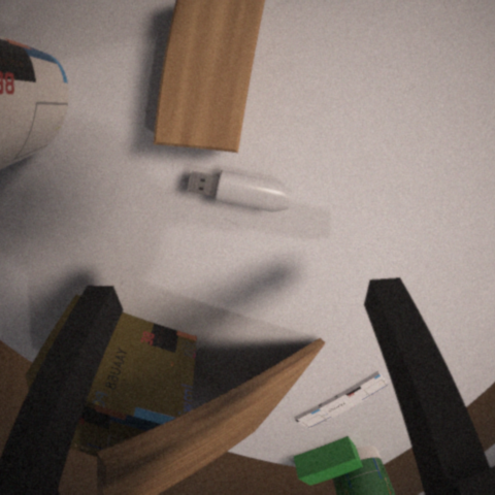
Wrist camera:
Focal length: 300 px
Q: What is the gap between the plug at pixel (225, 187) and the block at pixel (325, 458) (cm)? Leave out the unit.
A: 23.2
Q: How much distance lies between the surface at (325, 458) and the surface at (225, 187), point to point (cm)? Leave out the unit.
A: 25.6
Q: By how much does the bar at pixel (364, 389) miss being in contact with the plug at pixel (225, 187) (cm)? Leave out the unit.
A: 14.6
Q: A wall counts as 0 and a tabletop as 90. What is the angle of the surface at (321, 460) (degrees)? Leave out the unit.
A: 0
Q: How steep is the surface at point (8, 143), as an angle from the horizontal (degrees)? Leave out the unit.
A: 87
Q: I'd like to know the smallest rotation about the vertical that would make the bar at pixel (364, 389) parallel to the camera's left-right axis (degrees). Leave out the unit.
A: 38
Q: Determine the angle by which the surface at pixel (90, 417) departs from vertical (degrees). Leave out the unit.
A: 90
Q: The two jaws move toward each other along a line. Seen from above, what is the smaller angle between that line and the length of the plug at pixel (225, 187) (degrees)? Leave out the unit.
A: 15
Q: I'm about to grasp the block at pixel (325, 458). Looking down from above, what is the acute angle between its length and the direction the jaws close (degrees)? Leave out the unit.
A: 25
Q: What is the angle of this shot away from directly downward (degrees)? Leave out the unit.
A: 25
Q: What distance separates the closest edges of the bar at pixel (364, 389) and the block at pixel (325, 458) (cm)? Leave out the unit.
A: 5.0
